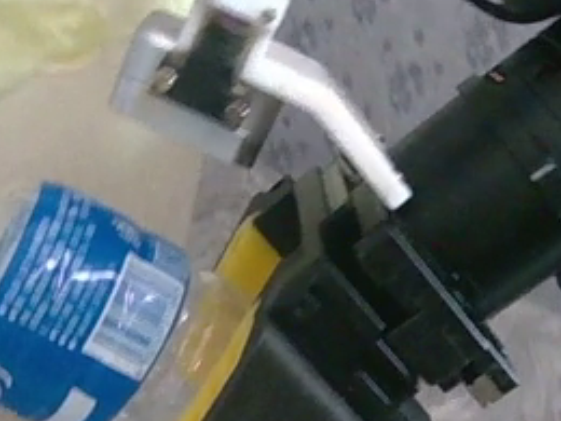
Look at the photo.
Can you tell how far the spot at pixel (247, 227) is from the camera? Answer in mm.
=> 279 millimeters
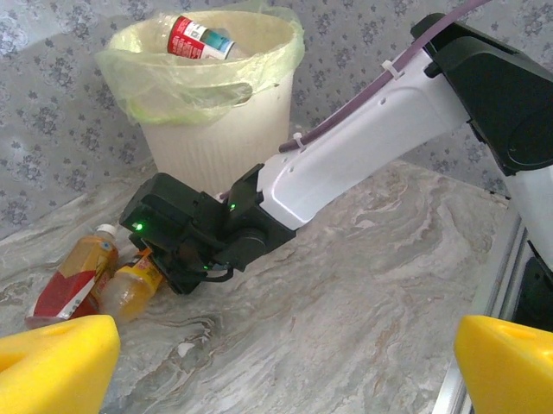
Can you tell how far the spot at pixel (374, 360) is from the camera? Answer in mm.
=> 434 millimeters
